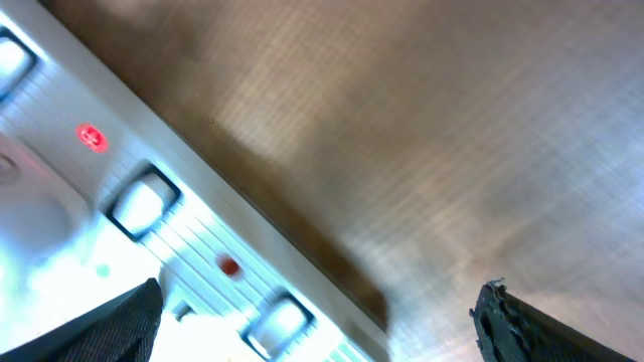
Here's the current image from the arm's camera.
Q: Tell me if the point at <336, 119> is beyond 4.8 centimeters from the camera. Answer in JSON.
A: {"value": true}
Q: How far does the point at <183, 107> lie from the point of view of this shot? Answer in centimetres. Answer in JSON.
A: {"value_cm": 10.5}
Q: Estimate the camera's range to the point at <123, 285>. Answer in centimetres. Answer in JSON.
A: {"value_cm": 9.7}
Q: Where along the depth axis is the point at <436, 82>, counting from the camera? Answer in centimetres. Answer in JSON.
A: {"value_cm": 8.8}
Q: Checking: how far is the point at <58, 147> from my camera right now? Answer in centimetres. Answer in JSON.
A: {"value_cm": 8.9}
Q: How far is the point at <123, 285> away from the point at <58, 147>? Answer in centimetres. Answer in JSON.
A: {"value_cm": 4.3}
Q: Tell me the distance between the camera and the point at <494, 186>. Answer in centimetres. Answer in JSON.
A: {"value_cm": 9.3}
